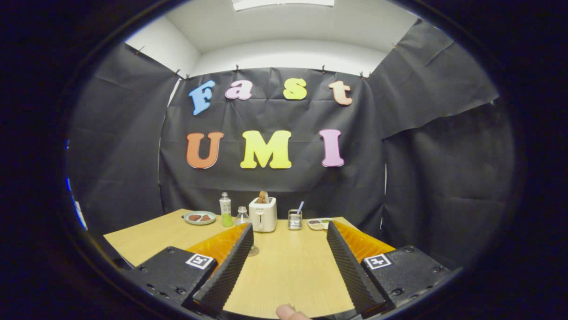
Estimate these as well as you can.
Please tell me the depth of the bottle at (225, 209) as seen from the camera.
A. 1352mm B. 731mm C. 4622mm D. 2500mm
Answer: B.
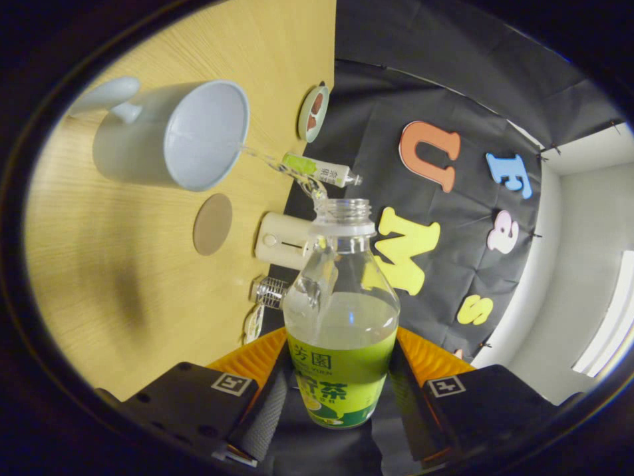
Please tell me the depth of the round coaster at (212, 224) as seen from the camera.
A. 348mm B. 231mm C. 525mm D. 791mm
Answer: A.
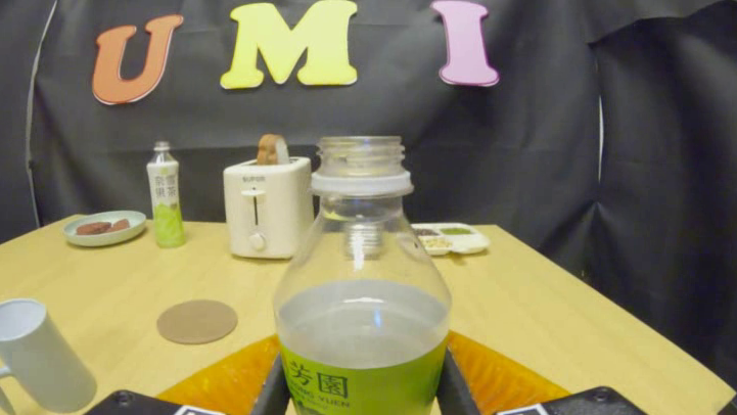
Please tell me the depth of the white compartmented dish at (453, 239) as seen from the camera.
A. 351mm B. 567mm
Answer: B.
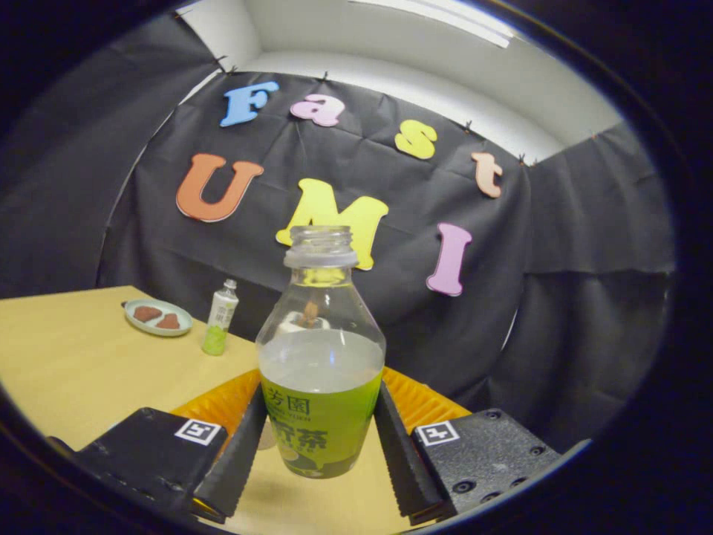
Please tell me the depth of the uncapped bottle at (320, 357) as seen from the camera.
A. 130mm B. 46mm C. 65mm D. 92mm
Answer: D.
